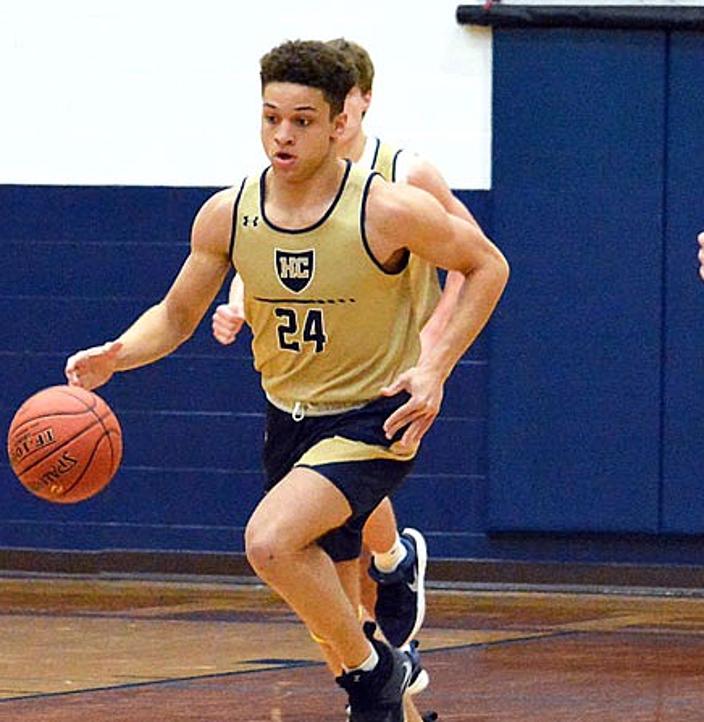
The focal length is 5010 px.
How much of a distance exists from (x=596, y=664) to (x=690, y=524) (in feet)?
15.9

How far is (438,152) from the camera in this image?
2267 cm

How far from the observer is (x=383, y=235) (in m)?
10.9

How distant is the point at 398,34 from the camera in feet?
74.6

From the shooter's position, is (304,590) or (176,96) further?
(176,96)

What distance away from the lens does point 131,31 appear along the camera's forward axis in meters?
23.3

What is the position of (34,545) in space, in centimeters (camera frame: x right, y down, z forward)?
(-151, 87, 2379)

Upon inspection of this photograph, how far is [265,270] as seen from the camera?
11.0 meters

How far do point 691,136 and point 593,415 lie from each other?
1348mm

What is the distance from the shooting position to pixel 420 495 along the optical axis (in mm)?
22953

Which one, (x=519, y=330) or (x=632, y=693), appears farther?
(x=519, y=330)

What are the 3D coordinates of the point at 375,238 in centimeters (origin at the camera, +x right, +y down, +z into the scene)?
(5, -27, 1095)

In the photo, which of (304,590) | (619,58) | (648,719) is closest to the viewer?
(304,590)

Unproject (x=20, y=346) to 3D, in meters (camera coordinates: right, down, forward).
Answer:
(-1.57, -0.07, 23.72)

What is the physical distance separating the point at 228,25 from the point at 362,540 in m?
11.7

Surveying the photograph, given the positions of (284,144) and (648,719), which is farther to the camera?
(648,719)

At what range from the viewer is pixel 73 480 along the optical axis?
12530mm

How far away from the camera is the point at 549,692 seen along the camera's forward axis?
52.7 feet

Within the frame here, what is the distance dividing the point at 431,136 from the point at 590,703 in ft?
24.4

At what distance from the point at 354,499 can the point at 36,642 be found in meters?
8.18

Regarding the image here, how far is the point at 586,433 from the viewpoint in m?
22.6

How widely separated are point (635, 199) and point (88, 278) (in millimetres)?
2777

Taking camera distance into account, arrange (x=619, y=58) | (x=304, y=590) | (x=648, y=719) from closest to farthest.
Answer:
1. (x=304, y=590)
2. (x=648, y=719)
3. (x=619, y=58)
